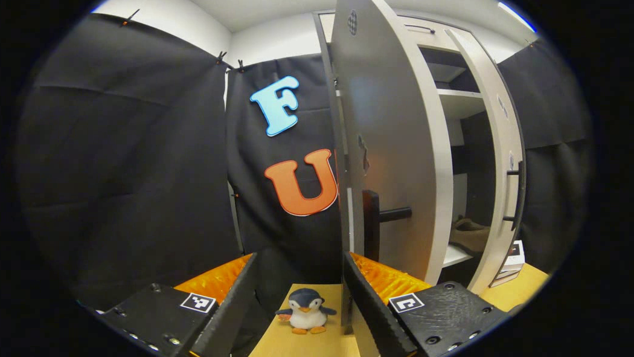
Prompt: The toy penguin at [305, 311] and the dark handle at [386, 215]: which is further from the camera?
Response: the toy penguin

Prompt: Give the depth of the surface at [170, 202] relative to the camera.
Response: 24.8 inches

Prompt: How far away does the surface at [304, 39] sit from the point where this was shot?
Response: 51.7 inches

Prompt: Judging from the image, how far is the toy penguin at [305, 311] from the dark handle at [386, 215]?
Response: 24.3 inches

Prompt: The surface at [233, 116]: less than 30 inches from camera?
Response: no

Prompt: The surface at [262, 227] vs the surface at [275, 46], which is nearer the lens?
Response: the surface at [262, 227]

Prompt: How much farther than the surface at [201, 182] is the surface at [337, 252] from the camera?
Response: 7.9 inches

